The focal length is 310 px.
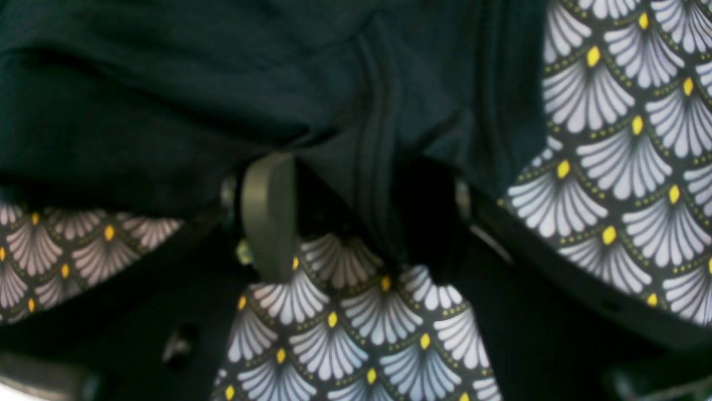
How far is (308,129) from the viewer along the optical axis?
109mm

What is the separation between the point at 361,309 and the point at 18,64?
160mm

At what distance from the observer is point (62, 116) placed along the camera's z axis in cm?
11.3

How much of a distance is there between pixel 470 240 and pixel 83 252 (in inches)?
5.95

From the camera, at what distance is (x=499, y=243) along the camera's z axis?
0.227 ft

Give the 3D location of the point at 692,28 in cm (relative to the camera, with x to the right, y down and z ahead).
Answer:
(12.5, -6.4, 11.0)

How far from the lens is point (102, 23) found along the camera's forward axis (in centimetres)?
11.1

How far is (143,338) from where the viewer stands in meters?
0.053

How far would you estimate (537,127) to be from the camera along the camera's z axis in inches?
4.32

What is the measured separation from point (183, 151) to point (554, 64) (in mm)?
141

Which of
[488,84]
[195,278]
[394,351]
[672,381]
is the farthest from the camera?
[394,351]

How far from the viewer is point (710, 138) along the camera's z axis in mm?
112

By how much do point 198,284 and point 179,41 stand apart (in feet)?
0.307

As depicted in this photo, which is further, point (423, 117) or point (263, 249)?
point (423, 117)

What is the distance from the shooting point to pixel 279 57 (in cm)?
11.1

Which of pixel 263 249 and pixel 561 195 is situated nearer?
pixel 263 249

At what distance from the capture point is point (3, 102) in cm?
11.1

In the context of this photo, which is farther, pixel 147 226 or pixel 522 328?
pixel 147 226

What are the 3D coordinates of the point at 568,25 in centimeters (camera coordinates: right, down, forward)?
(7.9, -6.5, 11.2)

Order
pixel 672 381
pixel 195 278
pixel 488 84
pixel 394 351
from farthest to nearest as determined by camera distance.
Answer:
pixel 394 351
pixel 488 84
pixel 195 278
pixel 672 381

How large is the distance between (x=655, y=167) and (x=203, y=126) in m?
0.170

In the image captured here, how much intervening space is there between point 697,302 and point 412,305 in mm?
109

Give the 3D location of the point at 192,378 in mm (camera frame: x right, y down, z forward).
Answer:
(-37, 40, 68)
